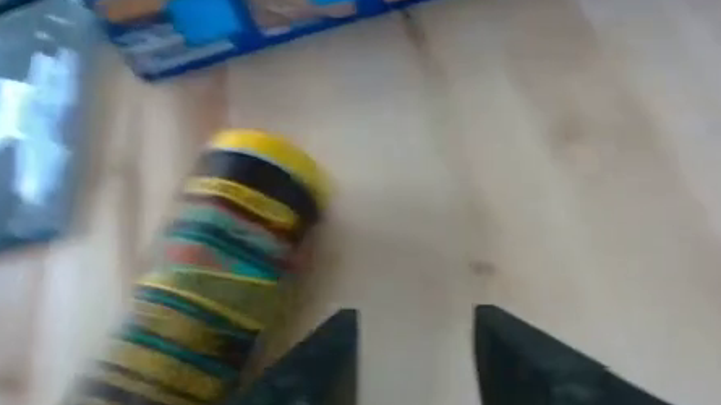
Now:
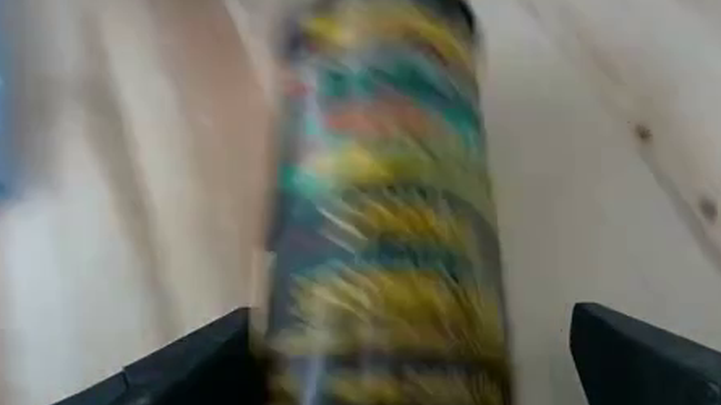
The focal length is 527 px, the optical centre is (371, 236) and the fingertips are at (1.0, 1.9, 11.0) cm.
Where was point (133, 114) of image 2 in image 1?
[146, 184]
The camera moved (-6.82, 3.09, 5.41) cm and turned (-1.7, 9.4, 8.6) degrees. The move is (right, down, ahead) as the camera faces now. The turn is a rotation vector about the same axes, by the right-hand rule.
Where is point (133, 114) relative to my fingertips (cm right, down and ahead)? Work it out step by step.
In image 1: (146, 184)
Lens distortion: small
Corrected for the turn = (146, 184) rotated by (1.7, -9.4, -8.6) degrees = (27, 207)
Parallax in x = 27 - 133 = -106 px
Pixels from centre = 27 - 371 = -344 px
Depth = (focal length * move right - pixels from centre * move ahead) / parallax = (527 * (-6.82) - (-344) * 5.41) / (-106) = (-3594.14 - (-1861.04)) / (-106) = -1733.1 / (-106) = 16.3 cm
Right of the camera = (x - centre x) * depth / focal length = (133 - 371) * 16.3 / 527 = -7.4 cm
Down from the camera = (y - centre y) * depth / focal length = (114 - 236) * 16.3 / 527 = -3.8 cm
From the fingertips = (right, down, depth) - fingertips = (-7.4, -3.8, 16.3) - (1.0, 1.9, 11.0) = (-8.4, -5.7, 5.3) cm
Between the fingers? no
